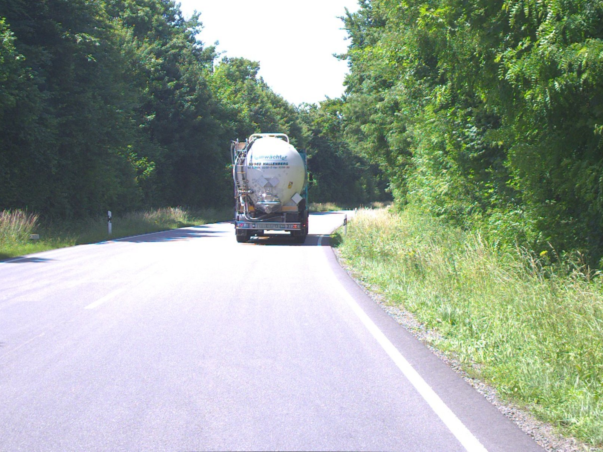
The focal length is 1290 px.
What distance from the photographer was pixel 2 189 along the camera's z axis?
47031 millimetres

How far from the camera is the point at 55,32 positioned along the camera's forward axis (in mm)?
56787

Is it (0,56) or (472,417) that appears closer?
(472,417)

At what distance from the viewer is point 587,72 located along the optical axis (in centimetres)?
1870

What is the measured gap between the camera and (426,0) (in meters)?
23.2

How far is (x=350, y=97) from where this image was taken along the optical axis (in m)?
78.9

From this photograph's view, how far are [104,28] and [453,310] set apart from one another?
44779 mm

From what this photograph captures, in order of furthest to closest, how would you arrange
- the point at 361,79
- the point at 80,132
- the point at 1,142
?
the point at 361,79, the point at 80,132, the point at 1,142

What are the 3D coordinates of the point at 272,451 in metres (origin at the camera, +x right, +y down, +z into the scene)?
(-0.18, 1.38, 7.95)

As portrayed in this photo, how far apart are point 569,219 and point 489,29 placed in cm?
529

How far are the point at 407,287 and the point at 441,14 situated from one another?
547 cm

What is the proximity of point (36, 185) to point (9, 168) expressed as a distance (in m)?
5.84

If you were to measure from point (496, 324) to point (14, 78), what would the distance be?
32285 mm

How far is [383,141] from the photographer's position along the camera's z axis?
76.1m

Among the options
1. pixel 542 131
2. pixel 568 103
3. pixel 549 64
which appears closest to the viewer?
pixel 549 64

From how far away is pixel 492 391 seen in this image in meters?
10.9

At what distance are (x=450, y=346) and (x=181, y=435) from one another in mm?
6064

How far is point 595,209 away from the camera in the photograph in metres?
22.1

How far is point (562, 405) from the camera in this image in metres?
9.93

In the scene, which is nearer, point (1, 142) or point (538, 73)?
point (538, 73)

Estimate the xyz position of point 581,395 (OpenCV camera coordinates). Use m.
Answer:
(2.18, 1.31, 10.10)

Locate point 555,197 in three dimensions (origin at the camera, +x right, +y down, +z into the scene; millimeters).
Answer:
(4786, -541, 24402)

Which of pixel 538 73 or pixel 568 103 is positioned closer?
pixel 538 73
